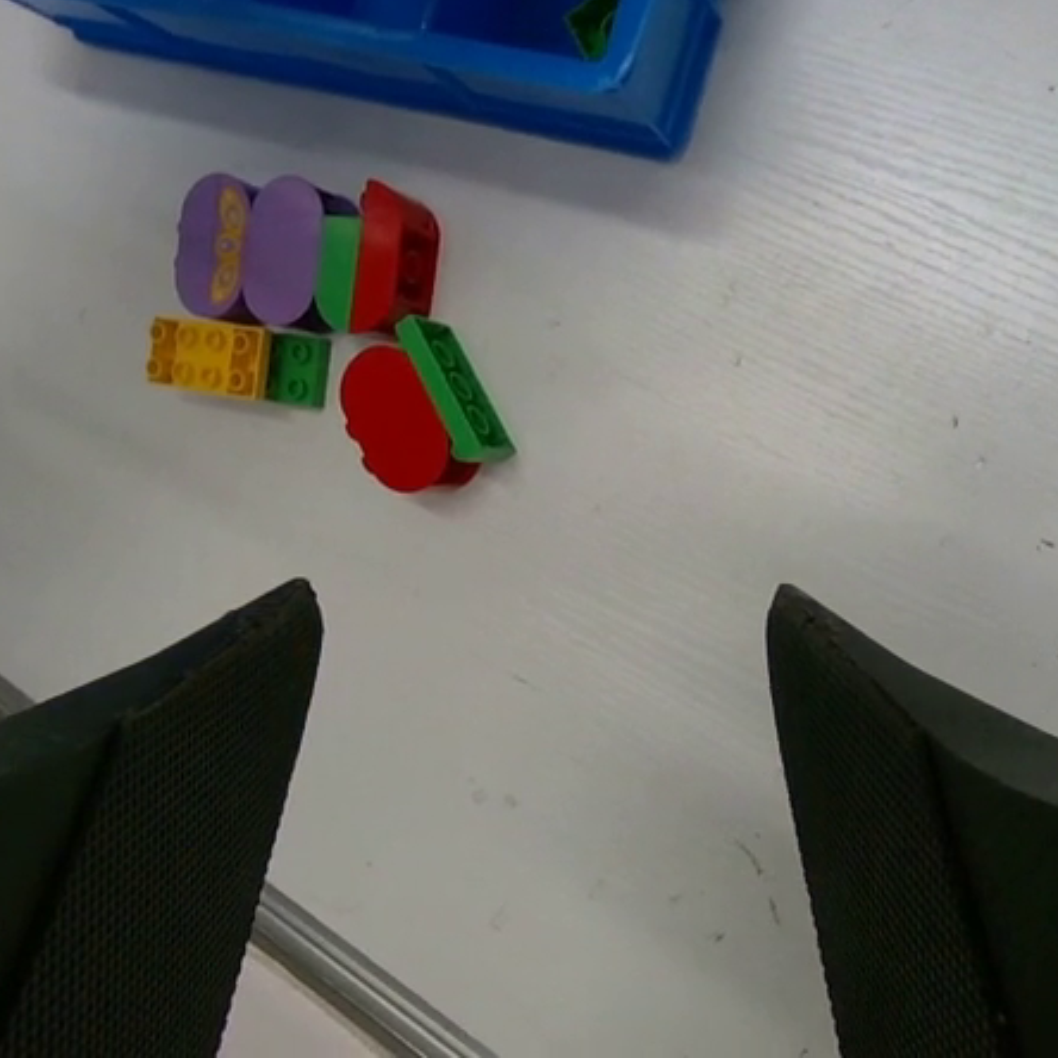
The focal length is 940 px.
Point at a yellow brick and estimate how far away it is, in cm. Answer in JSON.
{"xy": [203, 353], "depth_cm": 41.6}
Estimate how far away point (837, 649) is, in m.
0.113
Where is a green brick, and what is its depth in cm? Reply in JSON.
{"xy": [456, 387], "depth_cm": 37.9}
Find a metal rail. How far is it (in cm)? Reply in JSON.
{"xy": [320, 951], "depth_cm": 43.7}
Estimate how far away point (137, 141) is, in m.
0.464
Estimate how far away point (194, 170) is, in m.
0.451
